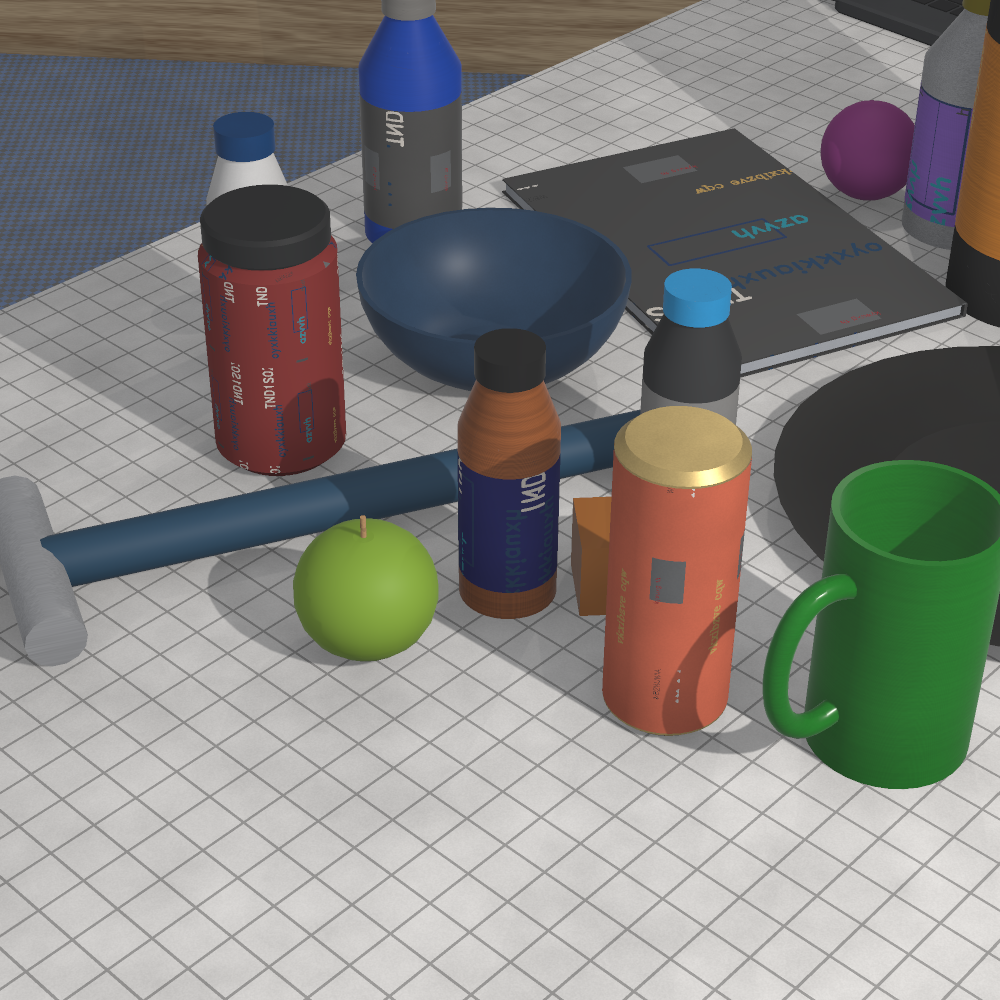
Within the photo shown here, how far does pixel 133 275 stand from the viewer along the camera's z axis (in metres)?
1.123

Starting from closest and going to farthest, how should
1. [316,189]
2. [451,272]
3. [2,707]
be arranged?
1. [2,707]
2. [451,272]
3. [316,189]

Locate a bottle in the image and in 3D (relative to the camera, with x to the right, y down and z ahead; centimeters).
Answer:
(508, 479), at (0.4, -0.9, 83.1)

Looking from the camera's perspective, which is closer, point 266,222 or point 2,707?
point 2,707

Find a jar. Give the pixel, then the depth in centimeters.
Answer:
[273,328], 90.8 centimeters

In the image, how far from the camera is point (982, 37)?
108.9cm

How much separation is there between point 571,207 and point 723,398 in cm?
31.4

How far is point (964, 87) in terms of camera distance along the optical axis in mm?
1095

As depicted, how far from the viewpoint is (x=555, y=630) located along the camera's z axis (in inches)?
34.27

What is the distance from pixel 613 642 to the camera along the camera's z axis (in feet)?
2.625

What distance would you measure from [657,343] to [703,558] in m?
0.161

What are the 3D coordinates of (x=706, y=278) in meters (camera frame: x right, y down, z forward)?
(0.093, -0.099, 0.883)

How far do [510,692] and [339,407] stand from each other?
7.67 inches

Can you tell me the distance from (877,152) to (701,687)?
0.480 metres

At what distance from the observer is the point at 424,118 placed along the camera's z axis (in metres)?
1.097

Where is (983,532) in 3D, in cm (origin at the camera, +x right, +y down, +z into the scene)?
(19.0, 1.3, 77.3)

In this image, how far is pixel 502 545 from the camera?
852 millimetres

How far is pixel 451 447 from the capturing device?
0.985m

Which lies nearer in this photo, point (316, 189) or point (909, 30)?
point (316, 189)
